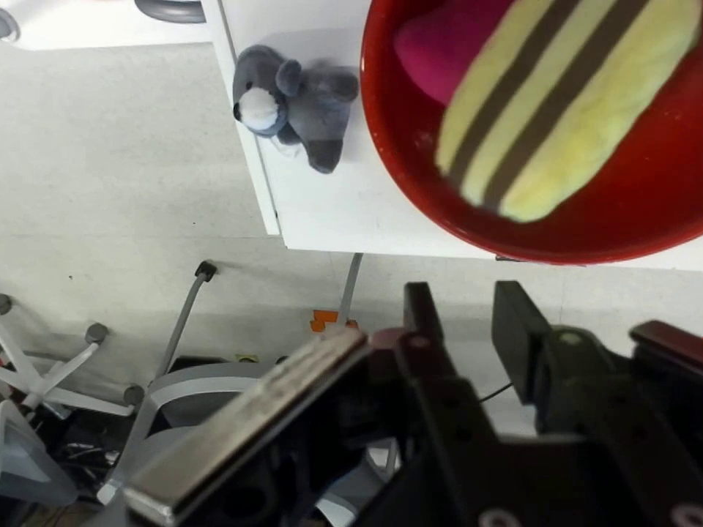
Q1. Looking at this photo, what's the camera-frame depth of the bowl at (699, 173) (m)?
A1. 0.21 m.

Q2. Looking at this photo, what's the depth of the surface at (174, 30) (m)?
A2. 0.67 m.

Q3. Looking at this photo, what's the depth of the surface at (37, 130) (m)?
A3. 1.42 m.

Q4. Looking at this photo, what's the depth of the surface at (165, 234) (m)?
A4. 1.54 m.

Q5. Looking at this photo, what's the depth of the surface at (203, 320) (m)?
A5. 1.76 m.

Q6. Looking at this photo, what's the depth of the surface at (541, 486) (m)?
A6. 0.08 m.

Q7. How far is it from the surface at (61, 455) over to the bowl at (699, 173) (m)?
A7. 2.62 m.

